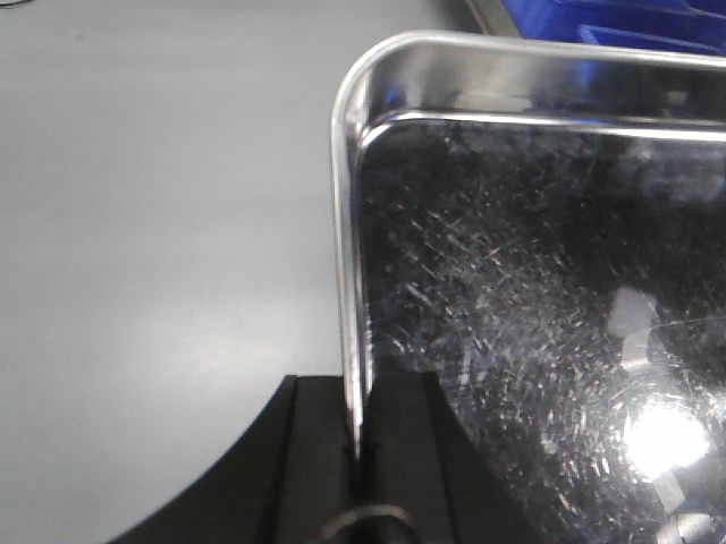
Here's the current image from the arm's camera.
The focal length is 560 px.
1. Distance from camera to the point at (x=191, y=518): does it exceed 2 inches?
Yes
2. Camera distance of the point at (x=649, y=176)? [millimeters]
184 millimeters from the camera.
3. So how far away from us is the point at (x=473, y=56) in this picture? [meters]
Around 0.162 meters.
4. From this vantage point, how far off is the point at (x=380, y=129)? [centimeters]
16.7 centimeters.
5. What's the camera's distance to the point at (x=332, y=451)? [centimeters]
Estimated at 8.8 centimeters.
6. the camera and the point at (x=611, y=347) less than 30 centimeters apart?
Yes
